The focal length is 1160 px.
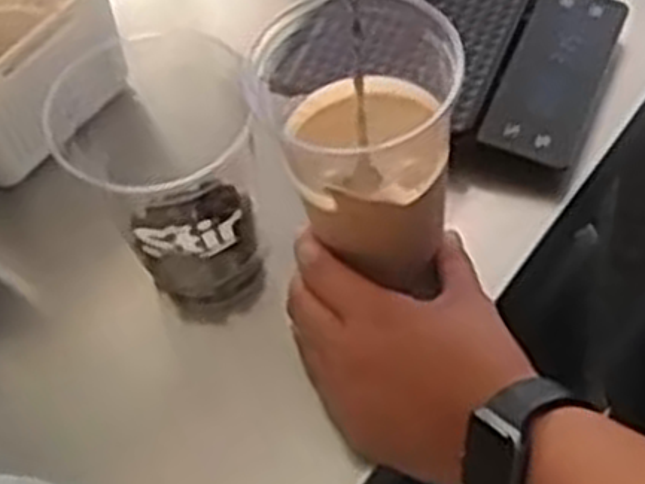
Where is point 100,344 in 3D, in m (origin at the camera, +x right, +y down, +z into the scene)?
(-0.199, 0.094, 1.092)

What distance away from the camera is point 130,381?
3.648 ft

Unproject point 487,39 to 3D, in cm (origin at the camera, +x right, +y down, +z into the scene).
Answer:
(9.4, -11.5, 65.6)

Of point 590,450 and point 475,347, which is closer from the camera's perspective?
point 590,450

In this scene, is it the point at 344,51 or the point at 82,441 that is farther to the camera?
the point at 82,441

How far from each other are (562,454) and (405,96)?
7.64 inches

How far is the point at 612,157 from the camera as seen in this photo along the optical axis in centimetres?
63.3

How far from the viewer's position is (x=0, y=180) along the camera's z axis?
670 millimetres

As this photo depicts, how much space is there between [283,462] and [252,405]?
0.219 ft

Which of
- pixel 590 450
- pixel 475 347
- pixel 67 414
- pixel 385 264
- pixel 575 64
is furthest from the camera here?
pixel 67 414

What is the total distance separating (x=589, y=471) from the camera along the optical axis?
458 millimetres

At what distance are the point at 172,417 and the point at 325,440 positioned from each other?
0.159 meters

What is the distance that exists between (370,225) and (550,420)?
149mm

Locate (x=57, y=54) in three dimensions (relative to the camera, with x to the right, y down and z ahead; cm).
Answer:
(-13.7, -9.8, 63.5)

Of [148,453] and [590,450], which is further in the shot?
[148,453]

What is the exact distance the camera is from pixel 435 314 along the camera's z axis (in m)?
0.547

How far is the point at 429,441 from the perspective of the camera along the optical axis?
516 millimetres

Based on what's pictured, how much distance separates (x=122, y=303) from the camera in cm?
109.3

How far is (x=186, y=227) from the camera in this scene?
21.96 inches

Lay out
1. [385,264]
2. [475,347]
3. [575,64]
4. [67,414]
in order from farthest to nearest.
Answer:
[67,414] → [575,64] → [385,264] → [475,347]

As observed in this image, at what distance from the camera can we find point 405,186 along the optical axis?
1.706 feet

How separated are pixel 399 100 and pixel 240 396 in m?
0.643

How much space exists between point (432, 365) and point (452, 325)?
28 mm
